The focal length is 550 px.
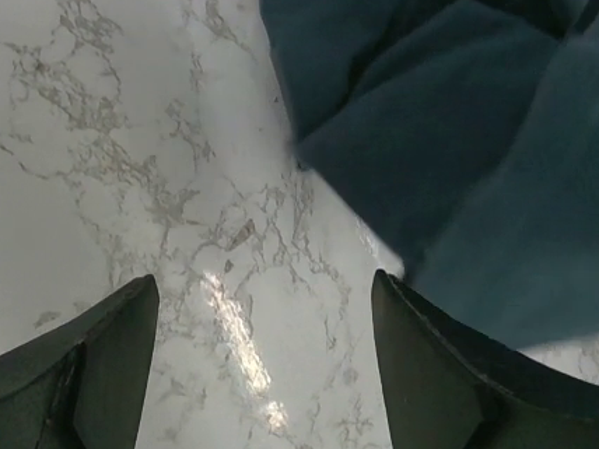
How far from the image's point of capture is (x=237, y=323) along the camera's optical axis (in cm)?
35.6

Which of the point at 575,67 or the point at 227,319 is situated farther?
the point at 227,319

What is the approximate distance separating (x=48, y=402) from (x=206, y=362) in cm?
27.8

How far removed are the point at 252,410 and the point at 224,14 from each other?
10.16 inches

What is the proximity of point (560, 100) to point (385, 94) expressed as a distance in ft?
0.420

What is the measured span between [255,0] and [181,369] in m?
0.241

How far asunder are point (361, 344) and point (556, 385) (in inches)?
13.13

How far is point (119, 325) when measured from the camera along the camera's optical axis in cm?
11.2

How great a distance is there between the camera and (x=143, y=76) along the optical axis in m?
0.320

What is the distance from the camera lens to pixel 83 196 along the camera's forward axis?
0.306m

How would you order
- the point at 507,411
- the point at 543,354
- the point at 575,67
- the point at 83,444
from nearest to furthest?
1. the point at 507,411
2. the point at 83,444
3. the point at 575,67
4. the point at 543,354

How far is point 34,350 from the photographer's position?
9.1 cm

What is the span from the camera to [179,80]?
331 mm

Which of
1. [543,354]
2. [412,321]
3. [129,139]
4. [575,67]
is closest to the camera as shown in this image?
[412,321]

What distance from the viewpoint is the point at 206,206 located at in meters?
0.343

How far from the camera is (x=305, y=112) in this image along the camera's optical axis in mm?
350

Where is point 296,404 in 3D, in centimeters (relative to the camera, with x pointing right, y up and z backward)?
(-0.3, -12.5, -38.0)

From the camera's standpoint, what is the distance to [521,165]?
19.8 centimetres

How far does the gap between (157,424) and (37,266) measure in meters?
0.121

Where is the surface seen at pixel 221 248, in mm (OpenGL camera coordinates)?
(-50, -15, -349)

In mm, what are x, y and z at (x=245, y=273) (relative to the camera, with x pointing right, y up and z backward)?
(-36, -32, -357)

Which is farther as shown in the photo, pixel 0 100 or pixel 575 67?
pixel 0 100

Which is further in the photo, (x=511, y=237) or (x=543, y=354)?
(x=543, y=354)
